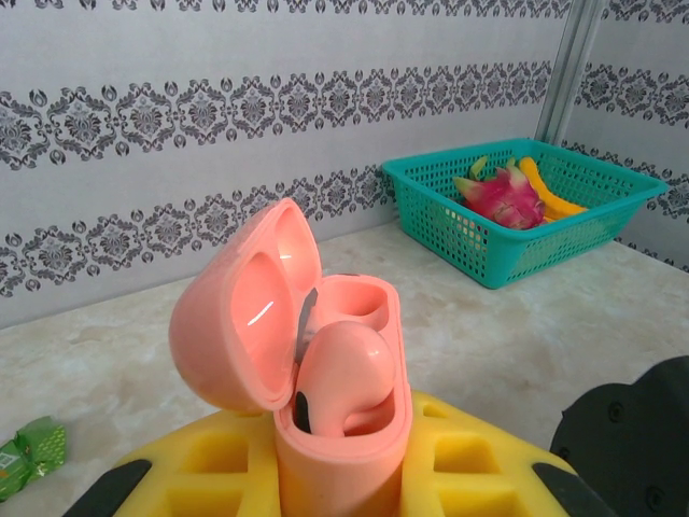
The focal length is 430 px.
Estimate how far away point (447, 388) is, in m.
0.41
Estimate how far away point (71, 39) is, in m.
0.38
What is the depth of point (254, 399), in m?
0.06
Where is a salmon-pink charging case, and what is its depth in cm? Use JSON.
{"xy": [235, 329], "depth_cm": 6.2}
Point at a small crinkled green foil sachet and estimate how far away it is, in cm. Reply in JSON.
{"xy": [29, 457], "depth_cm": 31.3}
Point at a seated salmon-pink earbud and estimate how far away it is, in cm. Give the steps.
Location: (346, 377)
Edge pixels: (299, 371), (391, 389)
Size in pixels = sqrt((391 - 299)^2 + (389 - 371)^2) = 94 px
Physical size: about 1.5 cm
Distance = focal length * physical size / size in pixels = 430 * 1.5 / 94 = 6.9 cm
